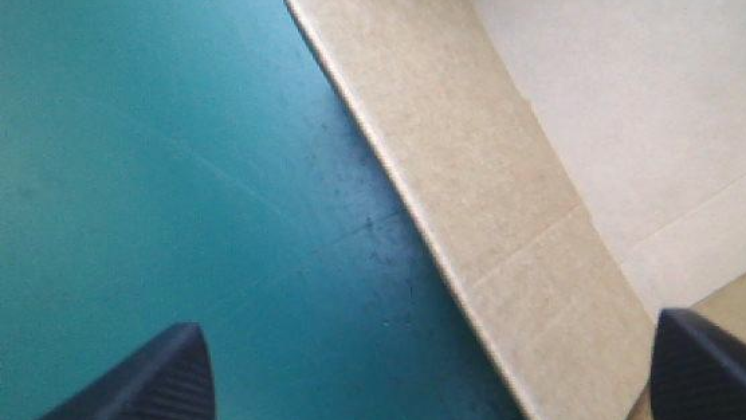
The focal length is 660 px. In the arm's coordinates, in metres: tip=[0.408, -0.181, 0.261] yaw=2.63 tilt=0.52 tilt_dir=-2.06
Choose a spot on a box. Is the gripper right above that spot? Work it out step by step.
Box: at (600, 94)
Spot straight below the gripper: (433, 321)
Gap right in the image ≈ 0.080 m
Gap up in the image ≈ 0.102 m
Image right, in the arm's axes = (cos(yaw), sin(yaw)) = (cos(2.63), sin(2.63)) = (-0.872, 0.490)
Image up, in the arm's axes = (-sin(yaw), cos(yaw)) = (-0.490, -0.872)
Move = gap right * image right + gap up * image up = 0.080 * (-0.872, 0.490) + 0.102 * (-0.490, -0.872) = (-0.120, -0.050) m
Goal = tip + move = (0.408, -0.181) + (-0.120, -0.050) = (0.288, -0.231) m
Length of the move = sqrt((-0.120)^2 + (-0.050)^2) = 0.130 m
Lined up (within 0.02 m)? 0.130 >= 0.02, so no
